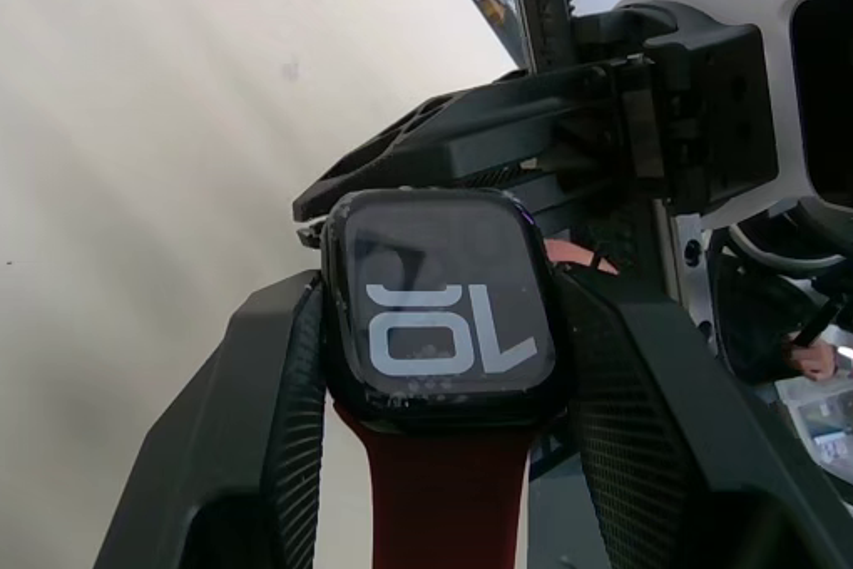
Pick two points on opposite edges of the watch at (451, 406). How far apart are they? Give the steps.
Physical size ≈ 2.9 cm
Edge pixels: (337, 409), (565, 405)
Size in the image = sqrt((565 - 337)^2 + (409 - 405)^2) = 228 px
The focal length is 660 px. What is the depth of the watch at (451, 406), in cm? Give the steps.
Depth = focal length * physical size / size in the image = 660 * 2.9 / 228 = 8.4 cm
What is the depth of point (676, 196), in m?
0.136
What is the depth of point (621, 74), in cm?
13.4
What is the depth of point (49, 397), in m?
0.132
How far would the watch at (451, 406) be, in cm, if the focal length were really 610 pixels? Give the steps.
Depth = focal length * physical size / size in the image = 610 * 2.9 / 228 = 7.8 cm
